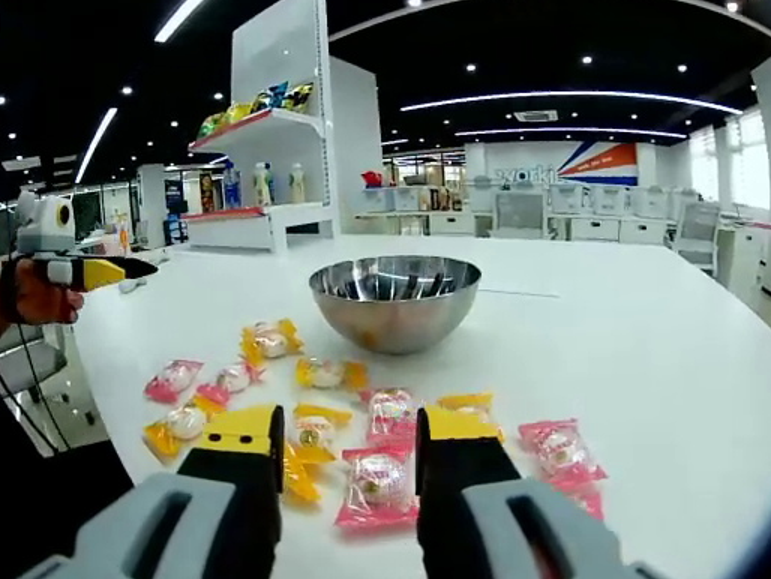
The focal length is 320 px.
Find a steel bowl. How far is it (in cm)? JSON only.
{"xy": [399, 303], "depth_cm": 27.4}
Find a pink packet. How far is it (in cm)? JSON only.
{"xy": [176, 375], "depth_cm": 28.3}
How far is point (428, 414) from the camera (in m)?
0.09
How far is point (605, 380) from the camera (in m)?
0.22
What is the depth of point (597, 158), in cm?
487.4
